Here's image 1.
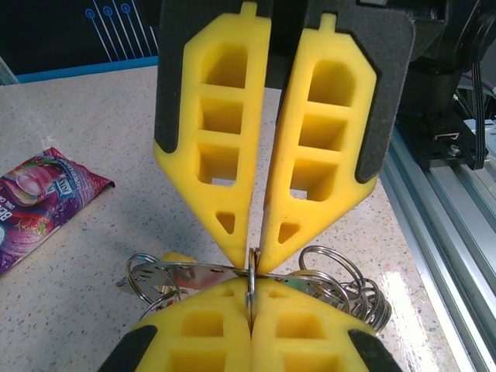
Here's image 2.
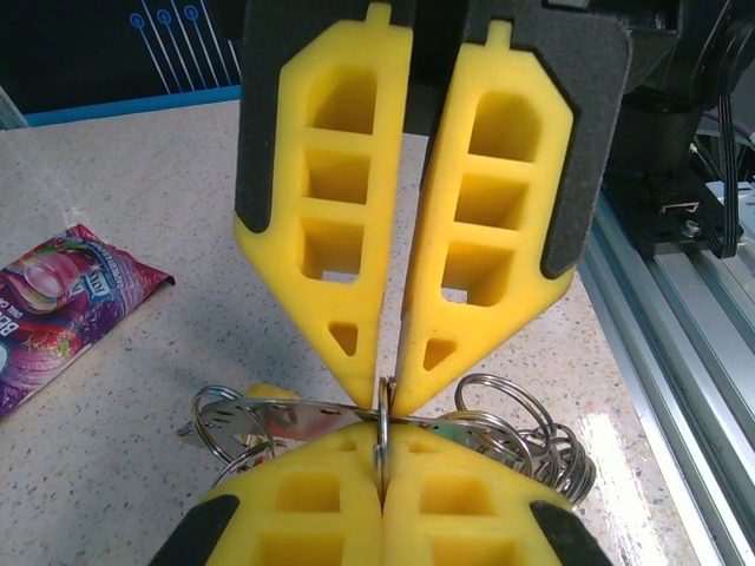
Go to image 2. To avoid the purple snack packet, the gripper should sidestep right.
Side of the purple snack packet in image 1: left.
